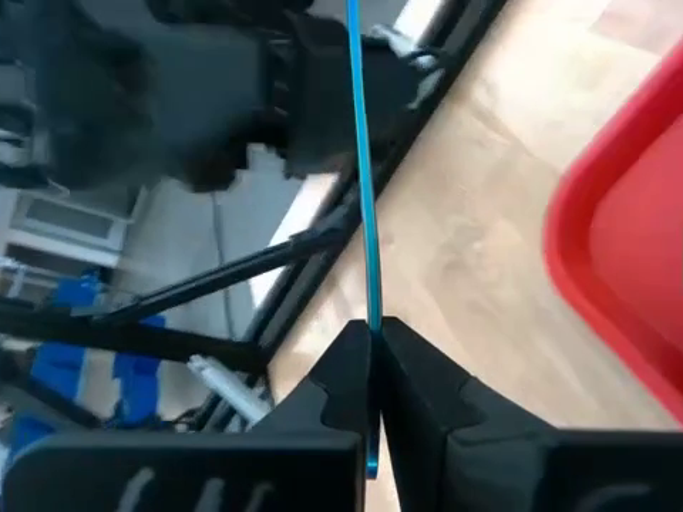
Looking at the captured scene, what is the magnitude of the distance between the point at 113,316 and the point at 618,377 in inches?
19.27

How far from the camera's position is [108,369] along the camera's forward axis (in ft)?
12.593

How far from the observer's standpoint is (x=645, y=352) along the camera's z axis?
245 mm

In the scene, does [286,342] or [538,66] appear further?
[286,342]

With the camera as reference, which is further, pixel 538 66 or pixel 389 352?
pixel 538 66

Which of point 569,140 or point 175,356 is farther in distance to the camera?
point 175,356

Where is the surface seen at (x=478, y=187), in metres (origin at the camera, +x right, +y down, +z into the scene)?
(0.116, -0.058, 0.398)

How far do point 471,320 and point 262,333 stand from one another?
0.357 meters

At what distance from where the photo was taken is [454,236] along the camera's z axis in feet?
1.336

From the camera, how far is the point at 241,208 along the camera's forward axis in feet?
10.946

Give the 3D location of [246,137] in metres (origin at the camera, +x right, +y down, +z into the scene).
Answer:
(-0.035, -0.044, 0.170)

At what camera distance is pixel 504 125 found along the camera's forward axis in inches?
15.43

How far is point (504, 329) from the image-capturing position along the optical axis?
1.113 ft

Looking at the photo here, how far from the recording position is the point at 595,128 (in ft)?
1.055

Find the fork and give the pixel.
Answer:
[367, 214]

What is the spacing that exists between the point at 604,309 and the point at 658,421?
0.205 ft

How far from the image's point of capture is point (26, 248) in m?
4.226

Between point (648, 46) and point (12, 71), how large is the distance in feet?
1.155
